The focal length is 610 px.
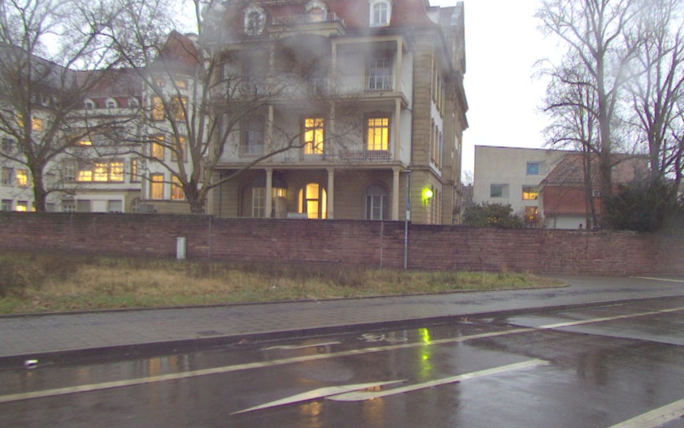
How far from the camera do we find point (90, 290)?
1261cm

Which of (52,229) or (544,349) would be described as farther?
(52,229)

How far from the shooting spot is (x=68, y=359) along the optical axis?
7.82 m

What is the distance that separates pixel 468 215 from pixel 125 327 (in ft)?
76.9

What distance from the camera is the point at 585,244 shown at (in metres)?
31.1

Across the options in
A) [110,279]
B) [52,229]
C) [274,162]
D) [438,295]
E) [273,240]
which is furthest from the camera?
[274,162]

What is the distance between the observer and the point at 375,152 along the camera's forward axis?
140 ft

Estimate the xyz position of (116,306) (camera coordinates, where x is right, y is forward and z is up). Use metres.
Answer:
(-4.26, 11.41, -1.68)

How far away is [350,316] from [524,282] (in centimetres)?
1133

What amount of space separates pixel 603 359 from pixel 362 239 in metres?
22.0

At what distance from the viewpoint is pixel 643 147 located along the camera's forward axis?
34161mm

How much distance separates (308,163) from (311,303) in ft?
92.9

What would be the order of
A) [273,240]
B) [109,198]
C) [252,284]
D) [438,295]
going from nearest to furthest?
1. [252,284]
2. [438,295]
3. [273,240]
4. [109,198]

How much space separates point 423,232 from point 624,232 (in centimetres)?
1082

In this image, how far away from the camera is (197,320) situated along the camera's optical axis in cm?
1059

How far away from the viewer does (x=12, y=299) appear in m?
11.2

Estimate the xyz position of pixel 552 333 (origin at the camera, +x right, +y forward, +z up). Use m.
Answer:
(3.84, 11.10, -2.10)

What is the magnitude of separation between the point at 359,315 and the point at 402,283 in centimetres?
637

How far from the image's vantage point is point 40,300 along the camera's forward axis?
11265mm

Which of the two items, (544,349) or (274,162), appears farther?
(274,162)

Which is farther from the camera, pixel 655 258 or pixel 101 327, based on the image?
pixel 655 258

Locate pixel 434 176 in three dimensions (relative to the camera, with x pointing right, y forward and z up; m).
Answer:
(6.81, 45.42, 2.65)

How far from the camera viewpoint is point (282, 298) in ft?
45.4
